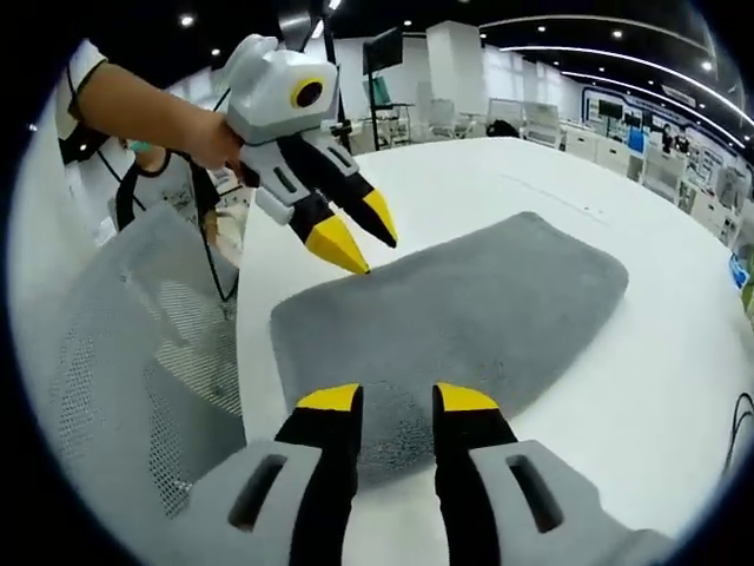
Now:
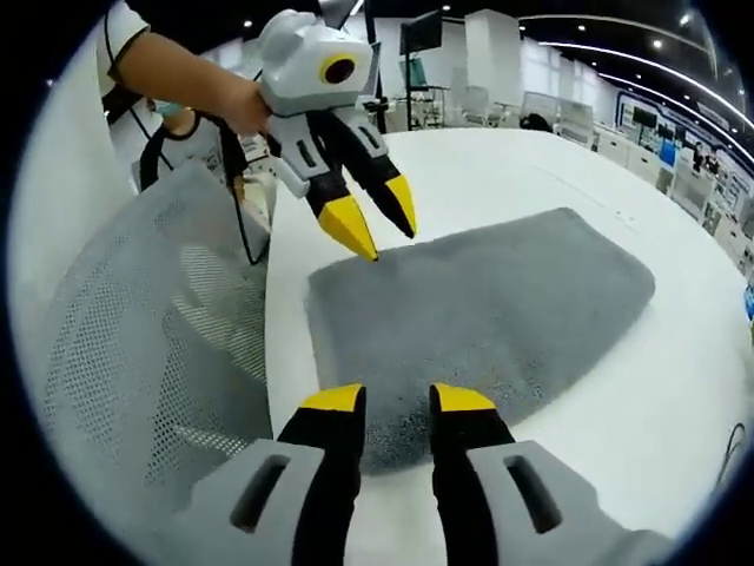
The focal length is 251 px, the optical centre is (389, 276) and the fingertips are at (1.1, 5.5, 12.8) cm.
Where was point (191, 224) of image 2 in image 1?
[167, 262]
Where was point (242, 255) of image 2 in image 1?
[214, 292]
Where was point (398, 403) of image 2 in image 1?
[390, 411]
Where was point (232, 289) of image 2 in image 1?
[205, 326]
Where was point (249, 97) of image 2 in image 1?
[214, 129]
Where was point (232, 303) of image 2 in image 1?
[206, 339]
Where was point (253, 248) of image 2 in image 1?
[224, 284]
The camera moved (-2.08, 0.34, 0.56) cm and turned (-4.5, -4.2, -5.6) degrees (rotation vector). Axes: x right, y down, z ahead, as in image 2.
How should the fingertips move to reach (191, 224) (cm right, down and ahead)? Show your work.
Same point in image 1: (167, 262)
Lens distortion: too large to triangulate
Depth ≈ 19.7 cm
Right of the camera ≈ -20.7 cm
Down from the camera ≈ -5.4 cm
From the fingertips = (right, down, depth) − fingertips = (-20.7, -5.4, 19.7) − (1.1, 5.5, 12.8) = (-21.8, -10.9, 6.9) cm
Between the fingers? no
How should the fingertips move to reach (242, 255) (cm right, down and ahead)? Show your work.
Same point in image 1: (214, 292)
Lens distortion: too large to triangulate
Depth ≈ 25.6 cm
Right of the camera ≈ -17.2 cm
Down from the camera ≈ -2.4 cm
From the fingertips = (right, down, depth) − fingertips = (-17.2, -2.4, 25.6) − (1.1, 5.5, 12.8) = (-18.3, -7.9, 12.8) cm
Between the fingers? no
